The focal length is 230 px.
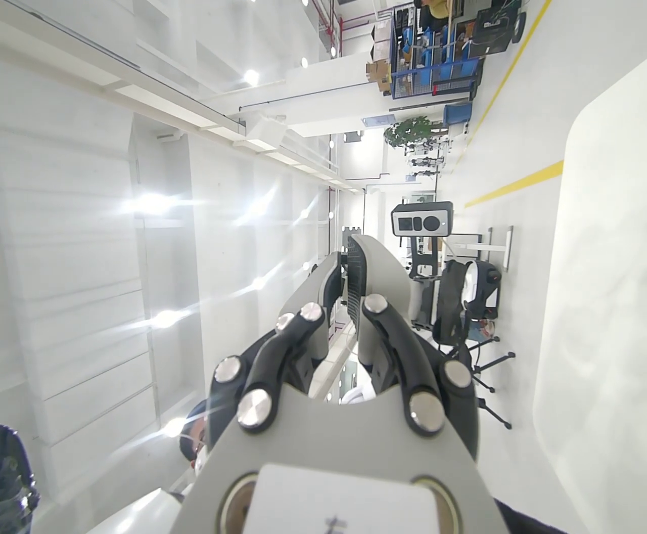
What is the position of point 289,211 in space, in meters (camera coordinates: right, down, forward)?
(-1.487, -1.073, 6.290)

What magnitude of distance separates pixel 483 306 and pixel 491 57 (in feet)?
12.161

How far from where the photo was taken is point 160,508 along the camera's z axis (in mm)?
320

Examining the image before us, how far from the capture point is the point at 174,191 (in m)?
4.265

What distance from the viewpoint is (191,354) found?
4.255 metres

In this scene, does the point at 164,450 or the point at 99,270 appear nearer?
the point at 99,270

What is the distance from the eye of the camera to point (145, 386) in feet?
12.461

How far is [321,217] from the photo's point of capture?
24.459 ft

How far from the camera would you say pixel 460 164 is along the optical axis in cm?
521.7

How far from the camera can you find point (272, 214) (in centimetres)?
582.0

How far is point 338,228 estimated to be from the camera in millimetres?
8018

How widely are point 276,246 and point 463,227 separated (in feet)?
14.404

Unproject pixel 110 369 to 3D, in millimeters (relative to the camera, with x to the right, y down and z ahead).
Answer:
(-3610, 1860, 3501)

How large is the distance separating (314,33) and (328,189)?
4.043 metres

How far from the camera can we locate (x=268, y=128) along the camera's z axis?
503.5 cm

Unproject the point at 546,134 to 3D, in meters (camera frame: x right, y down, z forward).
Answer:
(1.663, -0.943, 1.844)

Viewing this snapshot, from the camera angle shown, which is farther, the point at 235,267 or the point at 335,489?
the point at 235,267

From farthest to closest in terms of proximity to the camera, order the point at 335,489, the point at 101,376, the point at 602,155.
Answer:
the point at 101,376 > the point at 602,155 > the point at 335,489

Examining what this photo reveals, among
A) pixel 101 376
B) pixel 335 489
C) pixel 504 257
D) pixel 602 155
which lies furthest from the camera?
pixel 101 376

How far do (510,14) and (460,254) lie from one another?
2774mm

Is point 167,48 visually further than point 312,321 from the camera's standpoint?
Yes

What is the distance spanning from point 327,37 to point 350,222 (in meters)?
5.137

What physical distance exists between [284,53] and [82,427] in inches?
308.82
